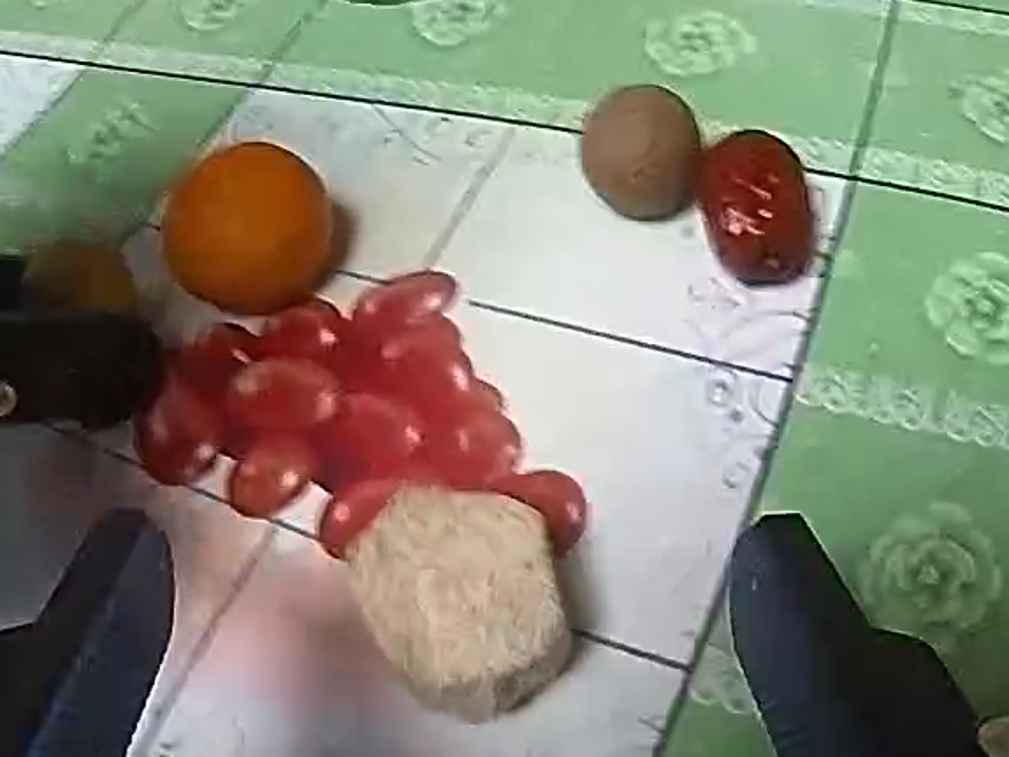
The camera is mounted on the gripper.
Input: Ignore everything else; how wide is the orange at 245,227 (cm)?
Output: 3 centimetres
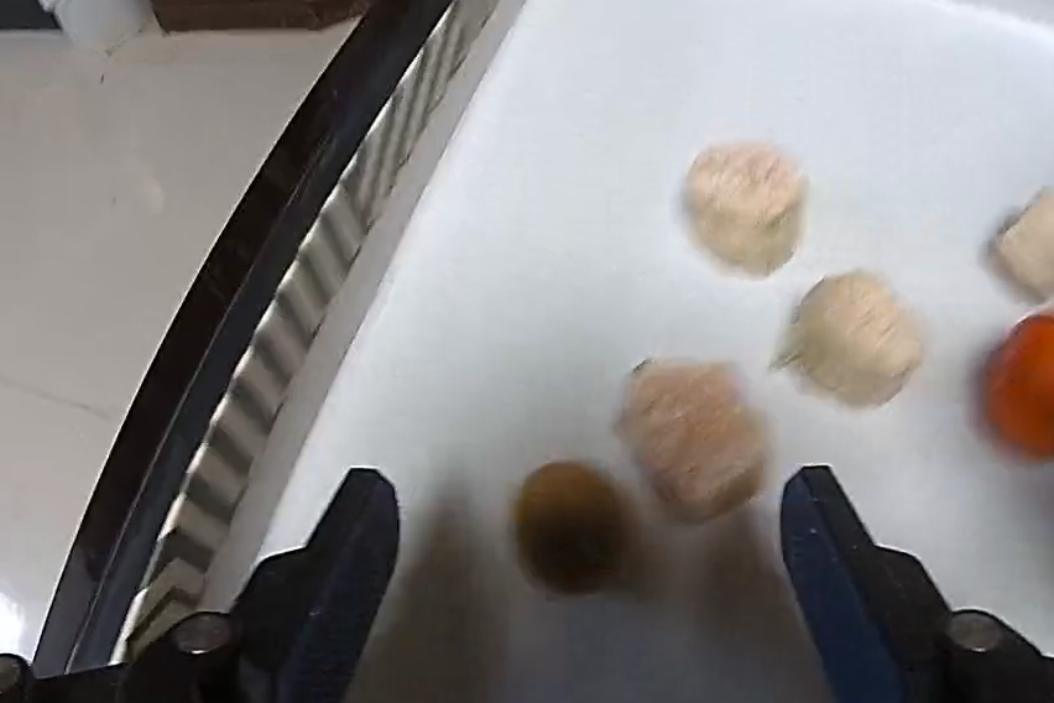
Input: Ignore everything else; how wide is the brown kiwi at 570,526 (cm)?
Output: 2 centimetres
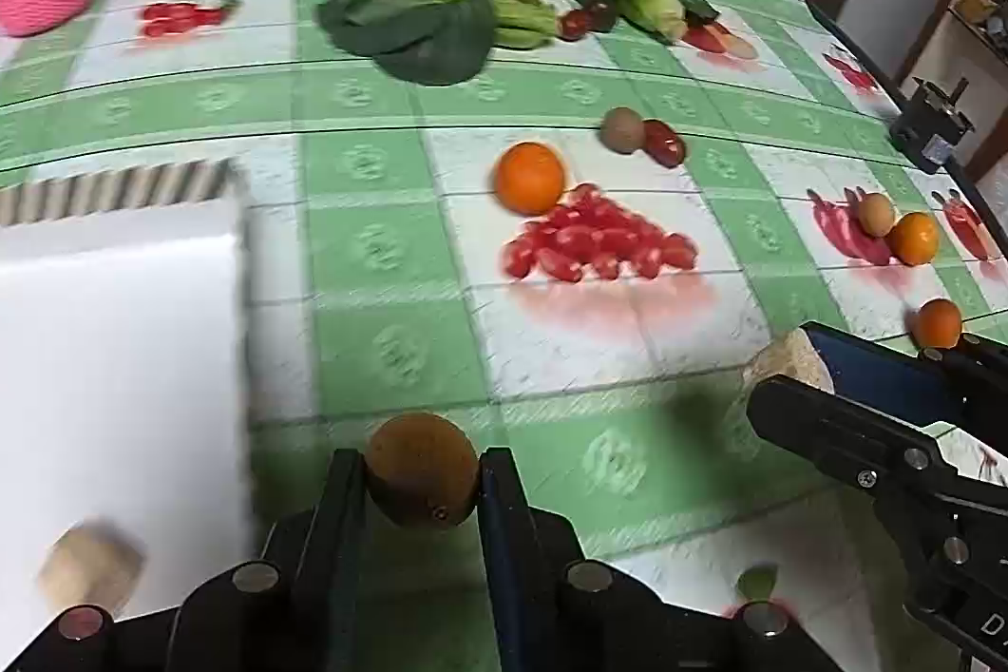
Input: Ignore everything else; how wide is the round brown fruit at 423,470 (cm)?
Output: 2 centimetres
